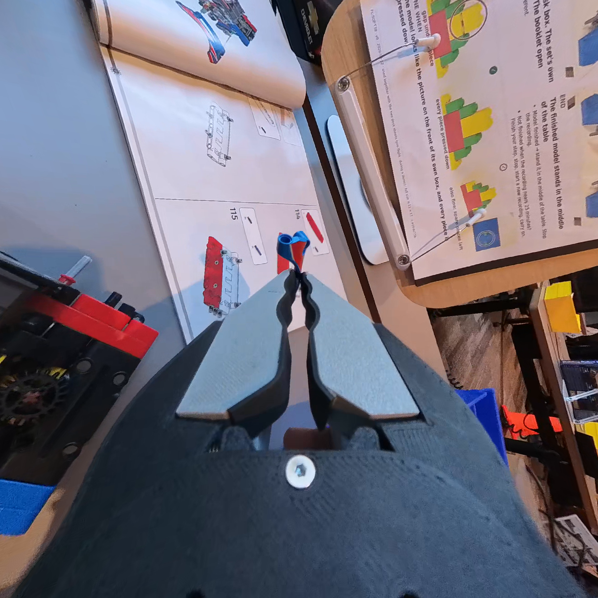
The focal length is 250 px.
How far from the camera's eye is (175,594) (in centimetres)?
3.6

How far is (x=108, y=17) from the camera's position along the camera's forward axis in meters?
0.17

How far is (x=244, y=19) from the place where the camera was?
0.25 meters

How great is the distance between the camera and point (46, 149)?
0.15 m

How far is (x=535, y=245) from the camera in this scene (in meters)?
0.26

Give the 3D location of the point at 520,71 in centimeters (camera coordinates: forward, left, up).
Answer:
(23.0, -20.4, 20.9)

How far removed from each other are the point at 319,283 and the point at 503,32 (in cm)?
30.9

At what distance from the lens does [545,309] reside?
1.34m

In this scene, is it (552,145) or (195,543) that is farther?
(552,145)

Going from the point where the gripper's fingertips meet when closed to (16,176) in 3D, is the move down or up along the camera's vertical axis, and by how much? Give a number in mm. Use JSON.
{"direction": "up", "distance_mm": 56}

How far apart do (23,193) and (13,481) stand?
149 millimetres

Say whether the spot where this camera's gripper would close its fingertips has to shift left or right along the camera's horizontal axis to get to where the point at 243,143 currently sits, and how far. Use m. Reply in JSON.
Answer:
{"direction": "left", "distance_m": 0.054}

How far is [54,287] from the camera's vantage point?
0.11 metres

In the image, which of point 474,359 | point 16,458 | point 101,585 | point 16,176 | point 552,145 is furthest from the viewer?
point 474,359

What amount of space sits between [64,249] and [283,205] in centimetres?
18.8

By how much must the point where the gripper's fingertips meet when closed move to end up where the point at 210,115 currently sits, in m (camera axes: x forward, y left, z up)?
(0.076, 0.080, 0.154)

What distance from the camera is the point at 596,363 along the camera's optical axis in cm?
124.6

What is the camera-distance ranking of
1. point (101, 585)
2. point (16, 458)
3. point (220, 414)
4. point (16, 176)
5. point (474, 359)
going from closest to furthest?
point (101, 585) → point (220, 414) → point (16, 458) → point (16, 176) → point (474, 359)

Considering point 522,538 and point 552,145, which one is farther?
point 552,145

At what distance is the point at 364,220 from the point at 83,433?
373 millimetres

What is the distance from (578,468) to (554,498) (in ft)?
2.88

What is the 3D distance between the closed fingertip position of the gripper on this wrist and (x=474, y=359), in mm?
3019

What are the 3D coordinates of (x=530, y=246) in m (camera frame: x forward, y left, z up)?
(0.263, -0.243, 0.055)

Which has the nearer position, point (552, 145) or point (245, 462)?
point (245, 462)

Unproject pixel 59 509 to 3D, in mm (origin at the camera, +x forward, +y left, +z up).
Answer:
(135, 129, -113)

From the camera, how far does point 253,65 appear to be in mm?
236

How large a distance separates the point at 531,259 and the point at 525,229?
33mm
